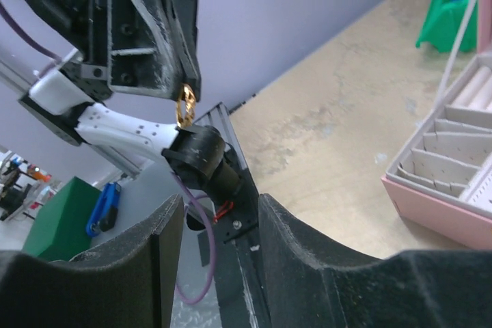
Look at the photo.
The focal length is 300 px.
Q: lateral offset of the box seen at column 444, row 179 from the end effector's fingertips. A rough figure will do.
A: 21 centimetres right
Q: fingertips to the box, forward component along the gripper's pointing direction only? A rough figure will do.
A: 9 centimetres
